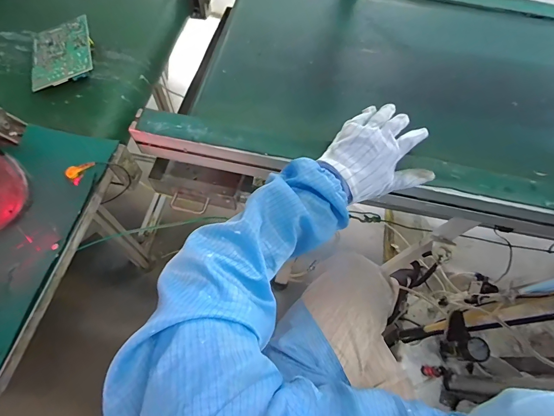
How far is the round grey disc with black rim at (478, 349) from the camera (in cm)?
57.4
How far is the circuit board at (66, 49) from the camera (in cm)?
54.3
